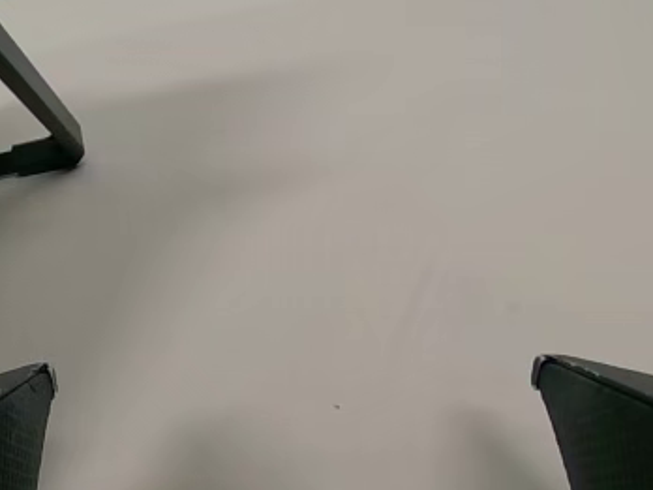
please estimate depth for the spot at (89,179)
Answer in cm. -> 22.2
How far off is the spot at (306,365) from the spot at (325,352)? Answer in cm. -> 0.5
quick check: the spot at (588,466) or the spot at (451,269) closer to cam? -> spot at (588,466)
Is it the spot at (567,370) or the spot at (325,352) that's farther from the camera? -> spot at (325,352)
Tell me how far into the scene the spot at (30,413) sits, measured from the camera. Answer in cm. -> 9.0
